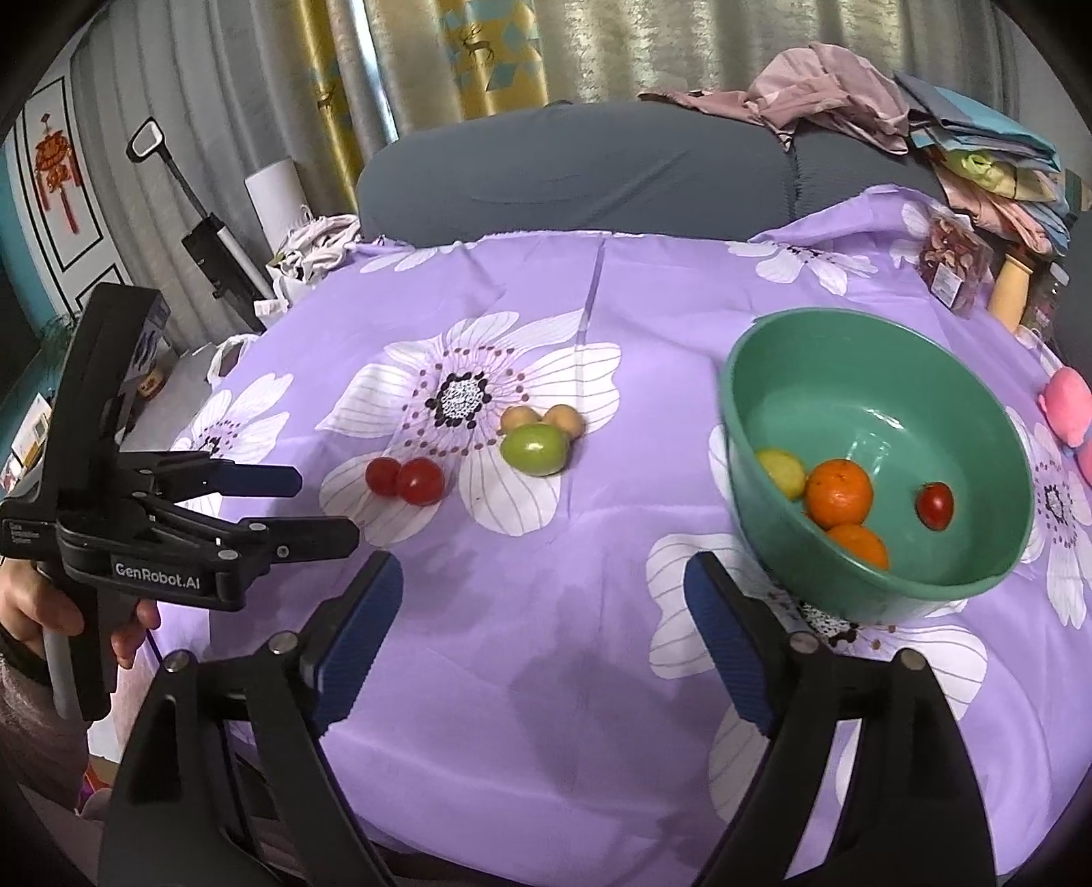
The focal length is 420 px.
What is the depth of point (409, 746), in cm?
14.1
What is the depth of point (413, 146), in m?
0.599
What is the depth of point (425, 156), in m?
0.591
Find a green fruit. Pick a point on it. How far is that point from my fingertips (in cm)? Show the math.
Where the fingertips would meet: at (551, 562), depth ≈ 12.9 cm
Green fruit: at (536, 447), depth ≈ 25.5 cm
Forward = object depth - fingertip depth = 25.5 - 12.9 = 12.6 cm
Right of the fingertips ≈ -0.8 cm
Down from the fingertips ≈ -3.6 cm
Straight-line distance = √(forward² + right² + down²) = √(12.6² + (-0.8)² + (-3.6)²) = 13.1 cm
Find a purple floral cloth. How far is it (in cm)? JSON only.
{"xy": [544, 722], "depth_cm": 15.3}
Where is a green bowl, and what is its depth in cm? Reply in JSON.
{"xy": [813, 383], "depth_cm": 25.2}
